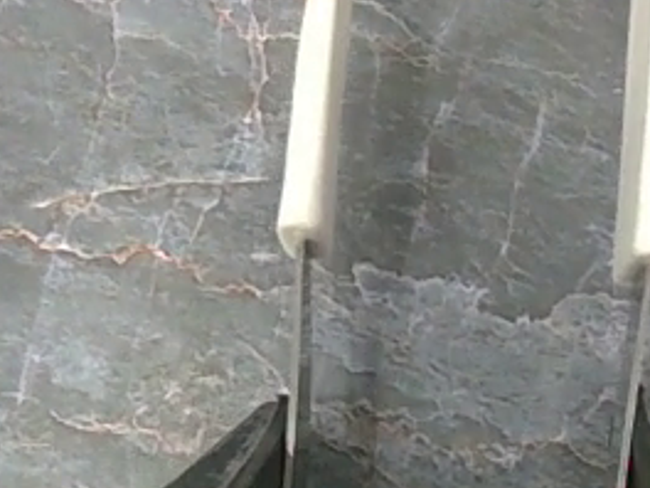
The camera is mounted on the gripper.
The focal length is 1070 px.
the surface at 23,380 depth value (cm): 17
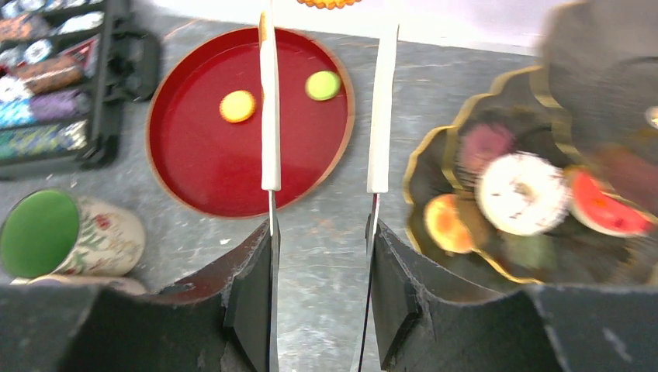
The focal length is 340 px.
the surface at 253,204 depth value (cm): 46
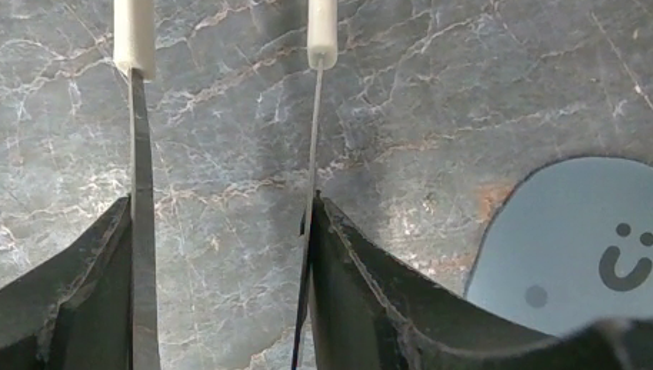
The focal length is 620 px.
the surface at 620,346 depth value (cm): 4
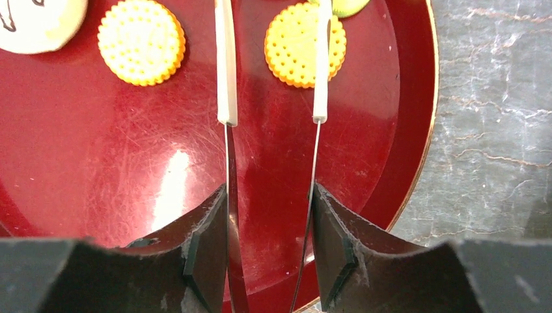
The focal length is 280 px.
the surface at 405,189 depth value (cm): 16
